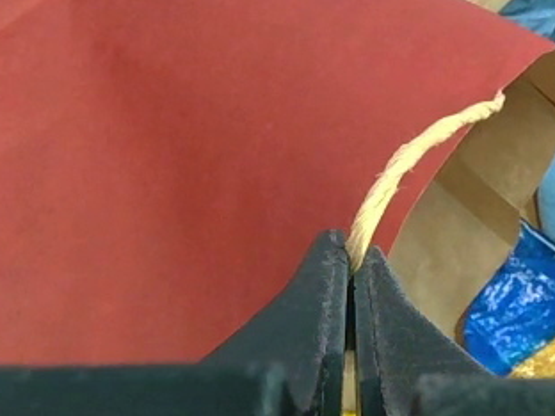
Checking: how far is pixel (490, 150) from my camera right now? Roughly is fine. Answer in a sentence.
Pixel (490, 150) sits about 349 millimeters away.

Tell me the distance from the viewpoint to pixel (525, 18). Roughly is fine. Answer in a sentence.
I'd estimate 480 millimeters.

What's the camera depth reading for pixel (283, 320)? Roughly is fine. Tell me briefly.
About 99 millimeters.

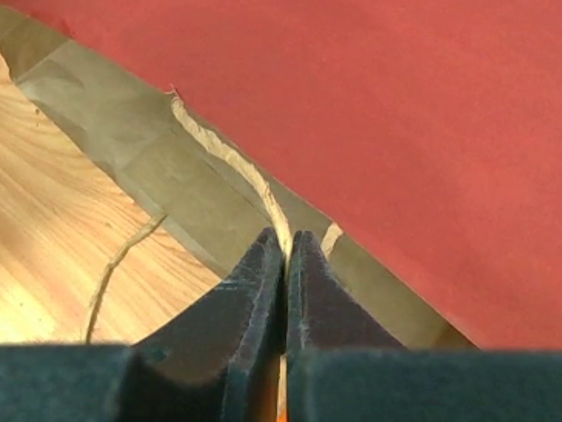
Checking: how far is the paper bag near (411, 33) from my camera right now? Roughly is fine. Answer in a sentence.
The paper bag near (411, 33) sits about 272 millimeters away.

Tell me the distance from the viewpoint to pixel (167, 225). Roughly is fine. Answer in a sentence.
I'd estimate 364 millimeters.

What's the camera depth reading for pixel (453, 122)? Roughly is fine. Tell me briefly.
About 259 millimeters.

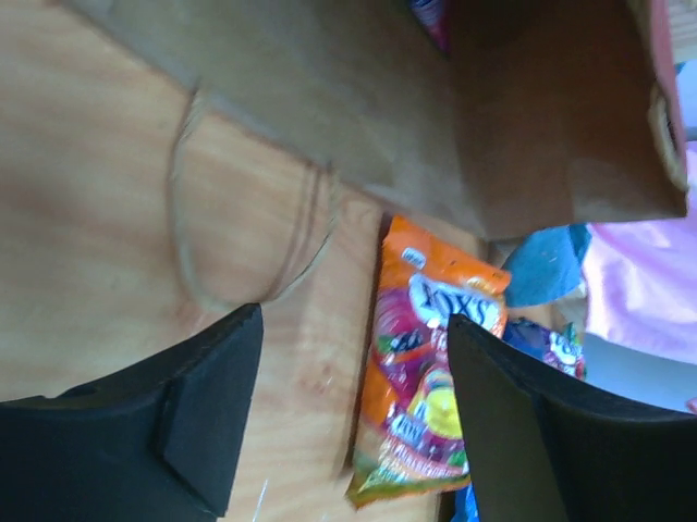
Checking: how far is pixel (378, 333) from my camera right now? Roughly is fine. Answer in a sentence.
Pixel (378, 333) sits about 257 millimeters away.

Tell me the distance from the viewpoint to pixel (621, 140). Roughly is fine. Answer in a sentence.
I'd estimate 234 millimeters.

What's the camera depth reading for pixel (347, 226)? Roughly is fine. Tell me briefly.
About 250 millimeters.

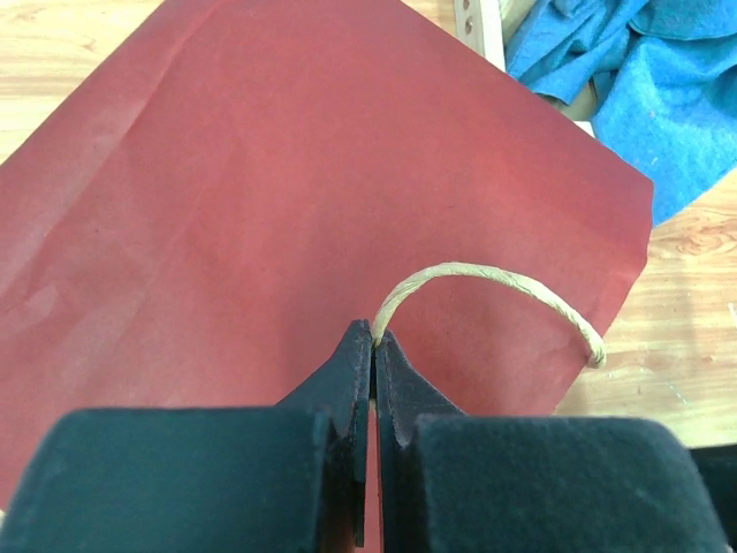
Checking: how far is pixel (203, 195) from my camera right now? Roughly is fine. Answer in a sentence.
Pixel (203, 195) sits about 188 millimeters away.

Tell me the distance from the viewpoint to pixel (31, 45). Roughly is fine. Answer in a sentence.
I'd estimate 333 millimeters.

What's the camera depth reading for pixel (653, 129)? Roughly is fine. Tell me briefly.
About 323 millimeters.

